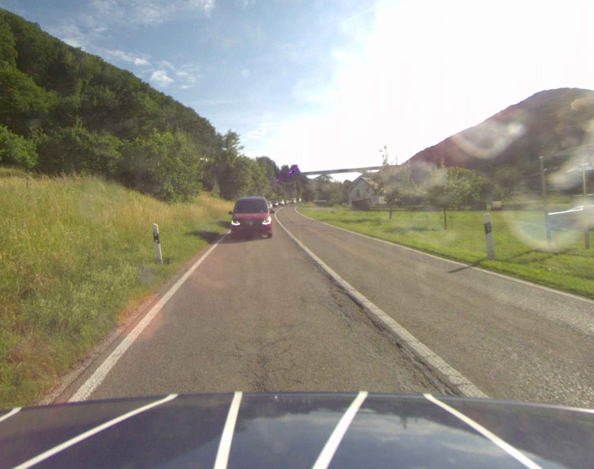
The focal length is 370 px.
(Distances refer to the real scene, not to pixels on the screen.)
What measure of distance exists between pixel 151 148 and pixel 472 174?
72846 millimetres

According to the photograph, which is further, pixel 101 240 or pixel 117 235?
pixel 117 235

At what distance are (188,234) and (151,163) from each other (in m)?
13.7

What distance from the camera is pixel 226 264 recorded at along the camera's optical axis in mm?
9827

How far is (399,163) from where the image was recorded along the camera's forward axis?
35.7 metres

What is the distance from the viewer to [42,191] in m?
13.2

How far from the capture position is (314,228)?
68.2ft

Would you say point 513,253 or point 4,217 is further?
point 513,253

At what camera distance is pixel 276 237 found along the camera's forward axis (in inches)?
651

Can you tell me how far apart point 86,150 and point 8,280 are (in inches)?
1564

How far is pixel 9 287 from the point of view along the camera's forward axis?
4.71 metres

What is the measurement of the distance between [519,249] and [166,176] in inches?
834

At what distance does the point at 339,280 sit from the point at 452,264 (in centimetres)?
344

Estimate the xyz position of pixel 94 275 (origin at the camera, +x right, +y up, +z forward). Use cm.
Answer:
(-425, -87, 720)

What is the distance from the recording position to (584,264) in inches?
423

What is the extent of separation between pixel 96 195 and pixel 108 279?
1255 centimetres

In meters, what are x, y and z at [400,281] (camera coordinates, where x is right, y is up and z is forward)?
(1.89, -0.89, 7.62)

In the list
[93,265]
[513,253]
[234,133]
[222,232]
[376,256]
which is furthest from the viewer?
[234,133]

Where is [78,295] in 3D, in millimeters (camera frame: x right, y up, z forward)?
(-3633, -1018, 5666)

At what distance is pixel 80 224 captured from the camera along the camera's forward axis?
11.0 metres

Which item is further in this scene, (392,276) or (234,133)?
(234,133)

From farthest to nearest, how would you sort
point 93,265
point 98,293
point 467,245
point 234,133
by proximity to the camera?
point 234,133 > point 467,245 > point 93,265 > point 98,293

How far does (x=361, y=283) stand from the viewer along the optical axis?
24.5 feet
